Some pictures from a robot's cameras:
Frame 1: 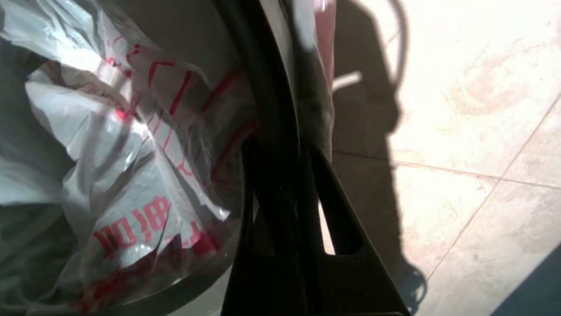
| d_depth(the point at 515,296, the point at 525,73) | 9.7 inches |
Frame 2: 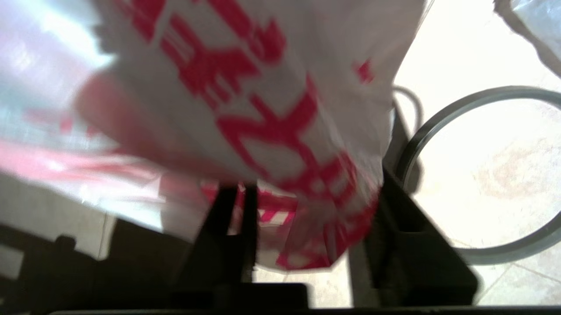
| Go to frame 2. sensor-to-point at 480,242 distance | 16.3 inches |
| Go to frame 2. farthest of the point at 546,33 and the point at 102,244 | The point at 102,244 |
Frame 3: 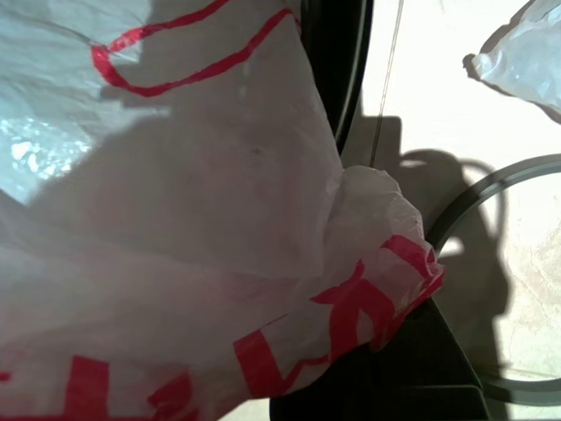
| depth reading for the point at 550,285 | 13.8 inches |
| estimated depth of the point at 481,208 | 13.4 inches |
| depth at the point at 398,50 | 12.4 inches |
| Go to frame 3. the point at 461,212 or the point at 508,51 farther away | The point at 461,212 |
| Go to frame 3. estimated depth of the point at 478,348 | 15.1 inches |
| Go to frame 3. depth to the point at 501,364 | 15.1 inches |
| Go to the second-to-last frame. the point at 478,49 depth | 12.6 inches |
